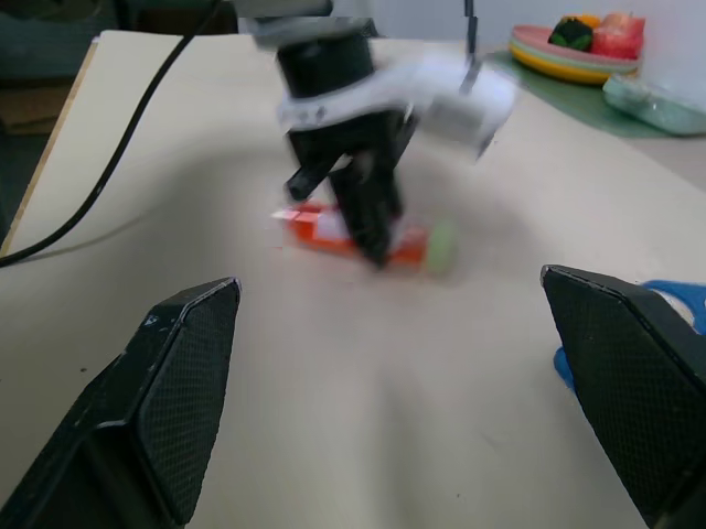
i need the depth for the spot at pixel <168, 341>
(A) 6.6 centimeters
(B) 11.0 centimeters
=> (A)
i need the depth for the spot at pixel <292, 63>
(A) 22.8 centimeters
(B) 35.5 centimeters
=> (A)
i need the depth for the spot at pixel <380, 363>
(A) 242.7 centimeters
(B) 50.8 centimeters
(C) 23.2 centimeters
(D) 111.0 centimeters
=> (C)
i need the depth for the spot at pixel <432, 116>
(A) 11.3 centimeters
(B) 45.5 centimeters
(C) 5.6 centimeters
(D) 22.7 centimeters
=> (D)
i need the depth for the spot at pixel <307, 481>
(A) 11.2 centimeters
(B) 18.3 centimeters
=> (B)
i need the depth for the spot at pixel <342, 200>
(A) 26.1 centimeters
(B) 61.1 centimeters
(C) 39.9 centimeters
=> (A)
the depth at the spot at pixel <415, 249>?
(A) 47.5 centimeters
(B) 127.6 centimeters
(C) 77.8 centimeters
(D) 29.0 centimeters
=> (D)
